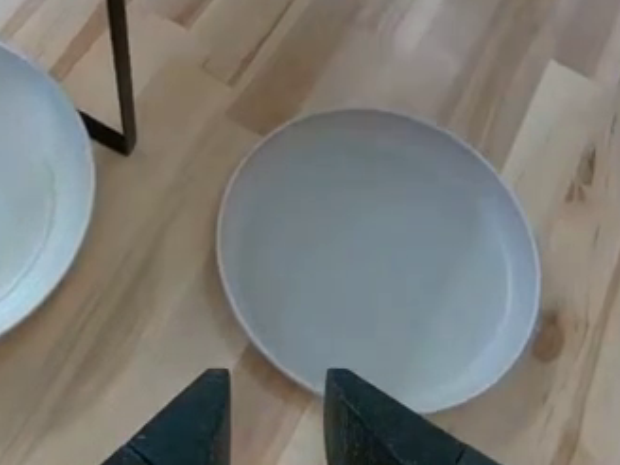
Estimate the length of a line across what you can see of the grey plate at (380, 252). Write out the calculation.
Physical span ≈ 19.1 cm
Edge pixels: (215, 226), (540, 288)
Apparent span = √((540 - 215)² + (288 - 226)²) = 331 px
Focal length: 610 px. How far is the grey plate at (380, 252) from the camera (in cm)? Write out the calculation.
Depth = focal length × physical span / apparent span = 610 × 19.1 / 331 = 35.2 cm
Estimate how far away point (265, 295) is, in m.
0.346
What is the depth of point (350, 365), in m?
0.338
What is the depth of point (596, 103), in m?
0.429
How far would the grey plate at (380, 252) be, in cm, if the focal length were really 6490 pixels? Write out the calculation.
Depth = focal length × physical span / apparent span = 6490 × 19.1 / 331 = 374.5 cm
